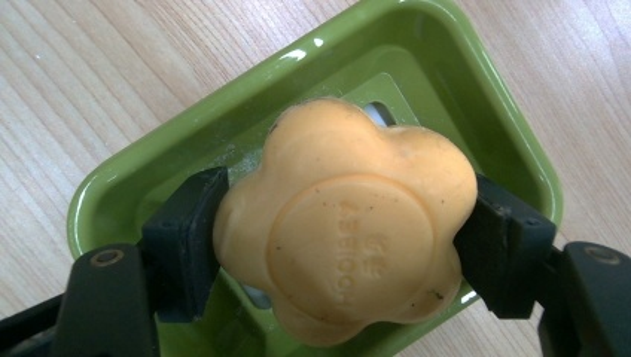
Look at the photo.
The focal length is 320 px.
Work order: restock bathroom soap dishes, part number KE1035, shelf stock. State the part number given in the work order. KE1035
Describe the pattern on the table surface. Light wood grain
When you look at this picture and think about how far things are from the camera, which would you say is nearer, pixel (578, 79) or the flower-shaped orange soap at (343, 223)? flower-shaped orange soap at (343, 223)
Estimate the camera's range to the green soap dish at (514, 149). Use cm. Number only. 9.4
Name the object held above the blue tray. The tray is green; it's a flower-shaped soap
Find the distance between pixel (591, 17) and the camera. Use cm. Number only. 13.0
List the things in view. Flower-shaped soap, green dish, black gripper fingers, wooden table
